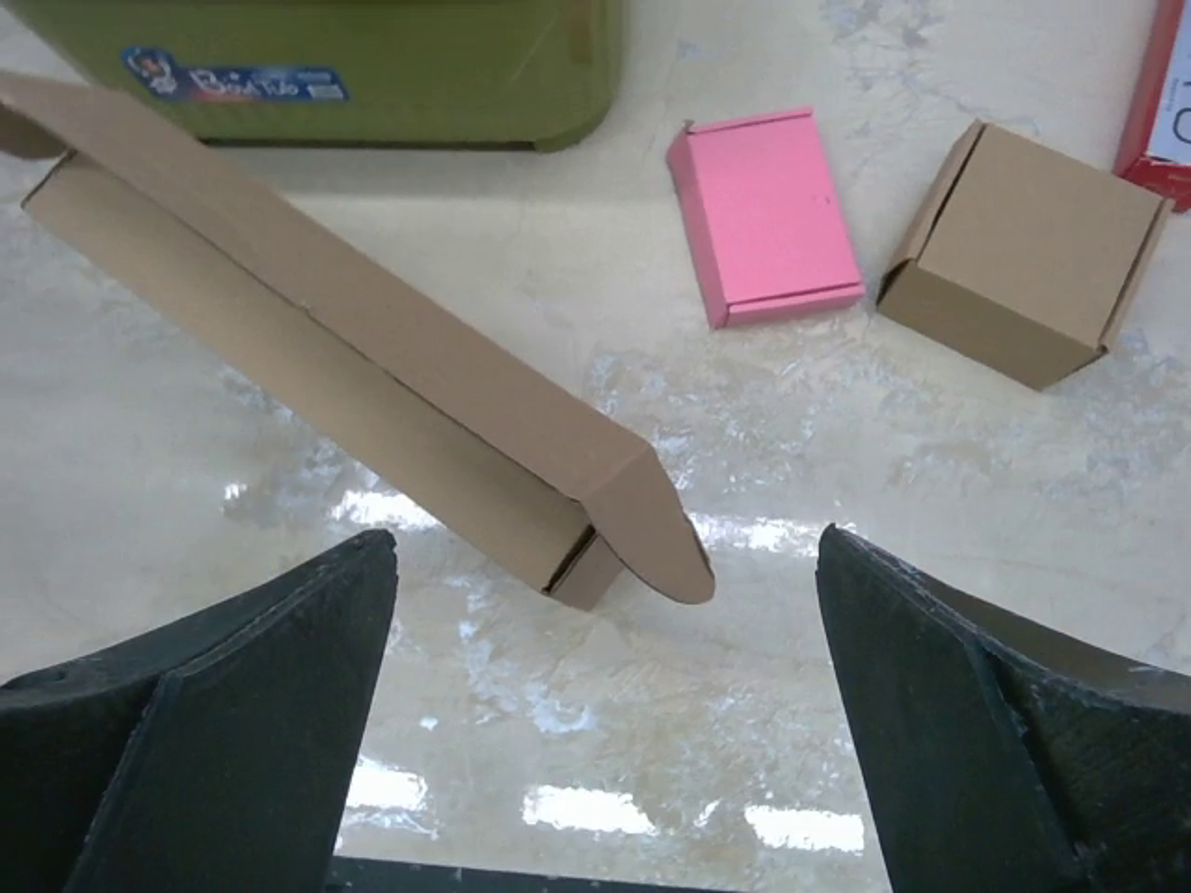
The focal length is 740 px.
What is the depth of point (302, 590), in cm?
10.7
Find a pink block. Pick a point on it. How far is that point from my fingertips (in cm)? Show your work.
Where the fingertips would meet: at (603, 546), depth ≈ 14.9 cm
Pink block: at (767, 231), depth ≈ 43.5 cm
Ahead = object depth - fingertip depth = 43.5 - 14.9 = 28.6 cm
Right of the fingertips ≈ 9.5 cm
Down from the fingertips ≈ -15.3 cm
Total distance = √(ahead² + right² + down²) = √(28.6² + 9.5² + (-15.3)²) = 33.8 cm
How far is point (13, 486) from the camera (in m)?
0.445
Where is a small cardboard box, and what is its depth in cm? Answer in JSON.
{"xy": [1156, 144], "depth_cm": 42.3}
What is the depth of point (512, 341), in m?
0.454
